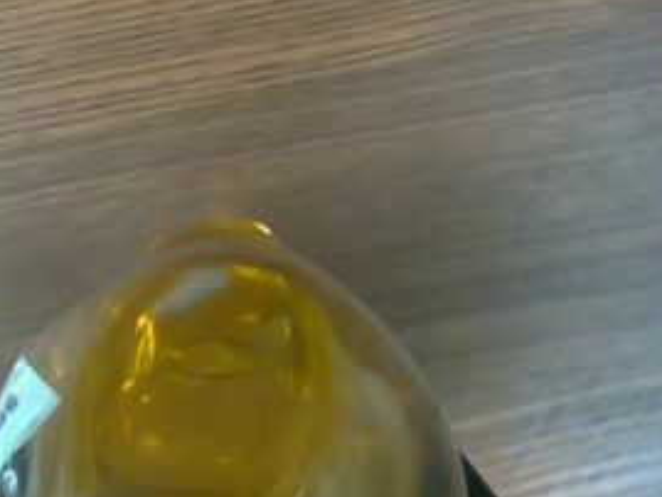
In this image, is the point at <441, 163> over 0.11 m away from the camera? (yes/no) yes
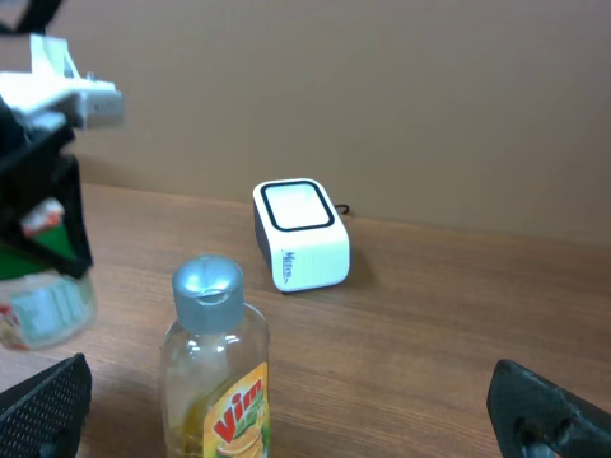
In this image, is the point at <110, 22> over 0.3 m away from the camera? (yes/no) yes
